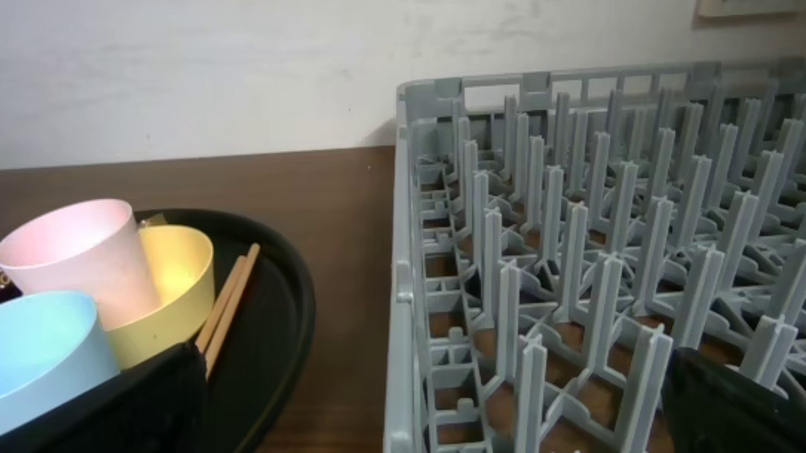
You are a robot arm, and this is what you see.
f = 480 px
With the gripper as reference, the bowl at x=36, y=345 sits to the left.
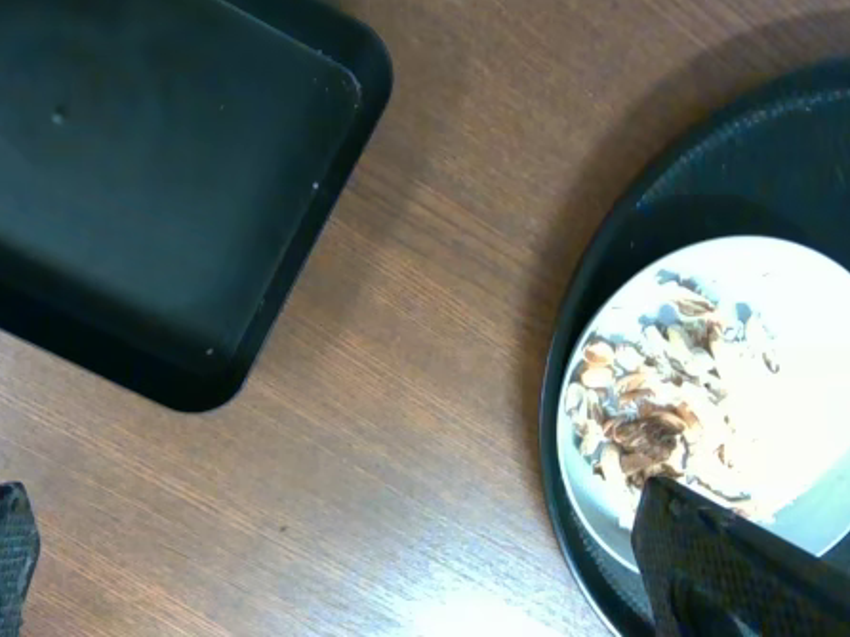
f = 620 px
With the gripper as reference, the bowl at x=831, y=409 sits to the right.
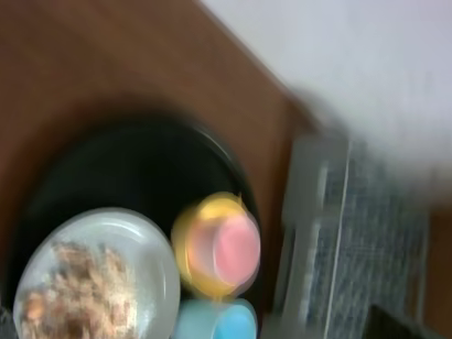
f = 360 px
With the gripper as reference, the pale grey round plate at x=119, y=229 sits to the left.
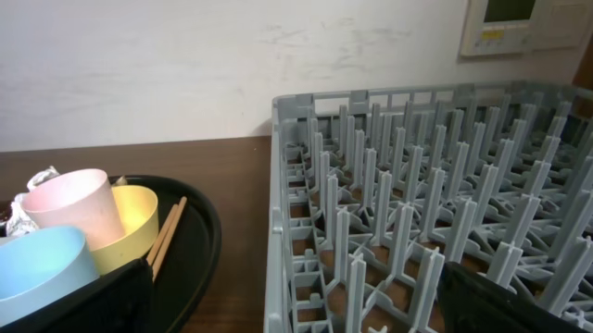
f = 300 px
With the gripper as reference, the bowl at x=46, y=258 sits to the left.
